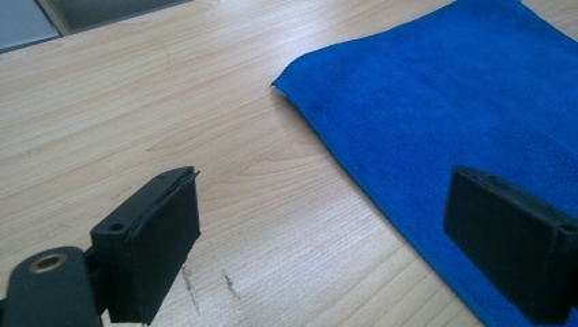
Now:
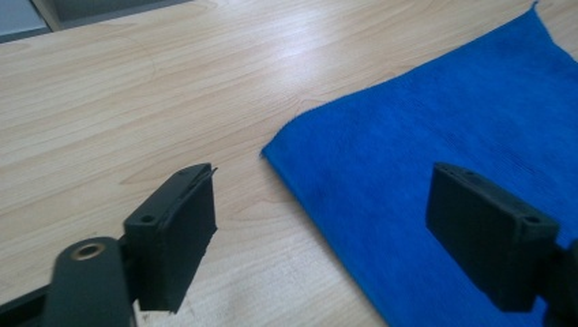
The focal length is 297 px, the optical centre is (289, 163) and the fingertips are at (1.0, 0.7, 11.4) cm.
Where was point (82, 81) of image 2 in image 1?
[108, 71]
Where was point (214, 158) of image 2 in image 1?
[223, 128]
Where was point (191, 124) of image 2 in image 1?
[203, 102]
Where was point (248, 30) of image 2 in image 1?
[249, 22]
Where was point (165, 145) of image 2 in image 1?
[182, 119]
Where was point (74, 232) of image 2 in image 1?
[114, 187]
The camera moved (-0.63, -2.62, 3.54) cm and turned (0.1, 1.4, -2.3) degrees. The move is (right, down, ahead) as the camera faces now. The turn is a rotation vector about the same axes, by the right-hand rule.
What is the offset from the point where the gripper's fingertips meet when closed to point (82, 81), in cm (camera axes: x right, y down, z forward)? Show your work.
Same point in image 1: (108, 71)
Lens distortion: small
With the camera's turn undone = (108, 71) rotated by (-0.1, -1.4, 2.3) degrees = (102, 63)
Disparity in x = 102 − 82 = 20 px
Pixels from centre = 102 − 289 = -187 px
Depth = (focal length × move right − pixels from centre × move ahead) ÷ disparity = (297 × (-0.63) − (-187) × 3.54) ÷ 20 = (-187.11 − (-661.98)) ÷ 20 = 474.87 ÷ 20 = 23.7 cm
Right of the camera ≈ -16.7 cm
Down from the camera ≈ -6.7 cm
Offset = (right, down, depth) − fingertips = (-16.7, -6.7, 23.7) − (1.0, 0.7, 11.4) = (-17.7, -7.4, 12.3) cm
Between the fingers? no
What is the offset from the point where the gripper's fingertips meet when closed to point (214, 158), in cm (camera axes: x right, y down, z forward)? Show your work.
Same point in image 1: (223, 128)
Lens distortion: small
With the camera's turn undone = (223, 128) rotated by (-0.1, -1.4, 2.3) degrees = (217, 126)
Disparity in y = 126 − 158 = -32 px
Pixels from centre = 126 − 163 = -37 px
Depth = (focal length × move down − pixels from centre × move ahead) ÷ disparity = (297 × (-2.62) − (-37) × 3.54) ÷ (-32) = (-778.14 − (-130.98)) ÷ (-32) = -647.16 ÷ (-32) = 20.2 cm
Right of the camera = (x − centre x) × depth ÷ focal length = (214 − 289) × 20.2 ÷ 297 = -5.1 cm
Down from the camera = (y − centre y) × depth ÷ focal length = (158 − 163) × 20.2 ÷ 297 = -0.3 cm
Offset = (right, down, depth) − fingertips = (-5.1, -0.3, 20.2) − (1.0, 0.7, 11.4) = (-6.1, -1.0, 8.8) cm
Between the fingers? no
